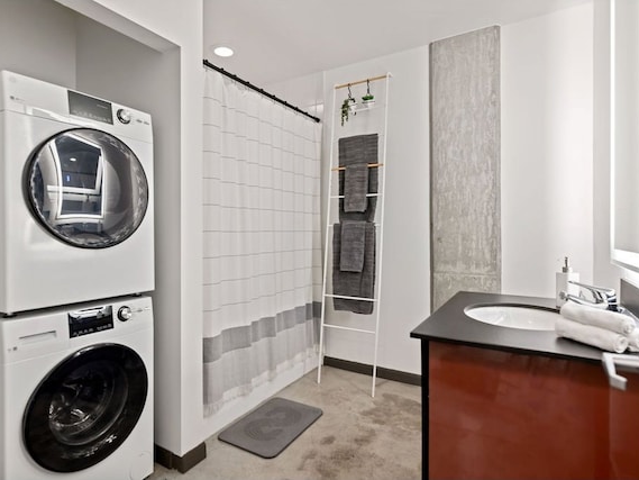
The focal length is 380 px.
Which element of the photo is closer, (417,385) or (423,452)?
(423,452)

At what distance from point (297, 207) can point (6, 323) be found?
6.87 feet

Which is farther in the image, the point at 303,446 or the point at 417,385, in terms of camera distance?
the point at 417,385

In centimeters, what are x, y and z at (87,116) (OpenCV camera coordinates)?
(-100, -53, 159)

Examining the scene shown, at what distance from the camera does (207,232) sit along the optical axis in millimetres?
2201

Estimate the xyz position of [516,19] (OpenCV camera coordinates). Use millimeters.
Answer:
(1333, -1498, 2632)

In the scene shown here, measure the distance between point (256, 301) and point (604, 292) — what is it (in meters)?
1.93

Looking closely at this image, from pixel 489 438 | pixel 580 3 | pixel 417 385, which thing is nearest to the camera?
pixel 489 438

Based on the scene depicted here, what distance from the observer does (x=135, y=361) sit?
1.73 metres

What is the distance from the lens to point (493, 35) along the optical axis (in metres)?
2.71

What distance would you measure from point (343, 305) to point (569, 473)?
6.80 feet

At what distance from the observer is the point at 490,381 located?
128 centimetres

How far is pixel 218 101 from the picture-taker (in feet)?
7.41

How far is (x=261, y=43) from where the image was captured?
9.27 ft

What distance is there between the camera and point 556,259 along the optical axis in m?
2.56

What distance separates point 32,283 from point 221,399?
4.24 ft

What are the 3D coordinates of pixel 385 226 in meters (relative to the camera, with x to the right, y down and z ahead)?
(0.55, -0.11, 3.16)

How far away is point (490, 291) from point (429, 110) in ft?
4.70

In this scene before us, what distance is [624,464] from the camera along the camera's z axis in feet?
3.57

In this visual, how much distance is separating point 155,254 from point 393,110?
217 cm

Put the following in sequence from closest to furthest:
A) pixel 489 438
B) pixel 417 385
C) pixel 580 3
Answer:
pixel 489 438, pixel 580 3, pixel 417 385

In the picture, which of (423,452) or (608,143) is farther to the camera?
(608,143)

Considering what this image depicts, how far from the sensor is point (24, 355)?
135cm
